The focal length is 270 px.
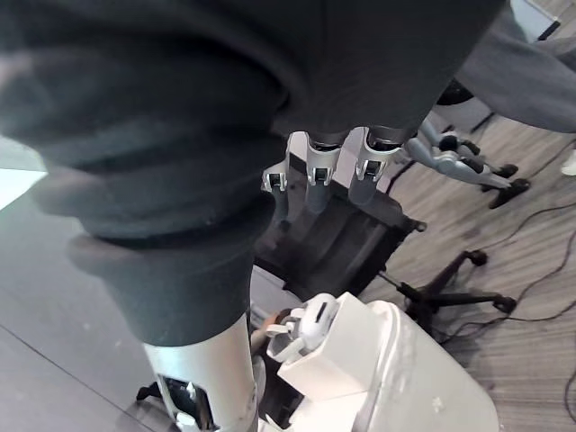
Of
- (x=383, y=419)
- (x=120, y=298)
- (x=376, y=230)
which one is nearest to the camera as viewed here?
(x=120, y=298)

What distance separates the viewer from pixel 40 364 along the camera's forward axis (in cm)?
95.9

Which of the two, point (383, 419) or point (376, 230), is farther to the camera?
point (376, 230)

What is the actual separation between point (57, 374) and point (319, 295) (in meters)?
1.00

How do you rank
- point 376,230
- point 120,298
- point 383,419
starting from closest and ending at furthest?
point 120,298, point 383,419, point 376,230

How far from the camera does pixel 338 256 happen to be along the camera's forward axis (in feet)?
3.04

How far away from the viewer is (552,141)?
1.02 meters

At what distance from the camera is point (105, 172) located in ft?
0.16

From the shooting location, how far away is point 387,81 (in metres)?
0.07

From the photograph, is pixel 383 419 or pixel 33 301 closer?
pixel 383 419

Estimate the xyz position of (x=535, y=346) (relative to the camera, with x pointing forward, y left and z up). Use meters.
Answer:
(0.680, -0.643, -0.300)

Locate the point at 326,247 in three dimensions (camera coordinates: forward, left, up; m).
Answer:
(0.936, -0.155, -0.067)

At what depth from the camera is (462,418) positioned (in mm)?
674

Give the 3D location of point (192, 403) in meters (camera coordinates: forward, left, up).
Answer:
(0.074, 0.024, -0.048)

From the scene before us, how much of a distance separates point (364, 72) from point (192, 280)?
6.1 centimetres

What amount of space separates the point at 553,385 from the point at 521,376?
7.1 centimetres

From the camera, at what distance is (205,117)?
47 millimetres

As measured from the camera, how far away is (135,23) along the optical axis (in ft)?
0.11

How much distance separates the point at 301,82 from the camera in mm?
61

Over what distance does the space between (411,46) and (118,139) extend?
0.06 m

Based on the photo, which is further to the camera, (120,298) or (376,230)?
(376,230)

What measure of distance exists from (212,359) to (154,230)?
4.0cm
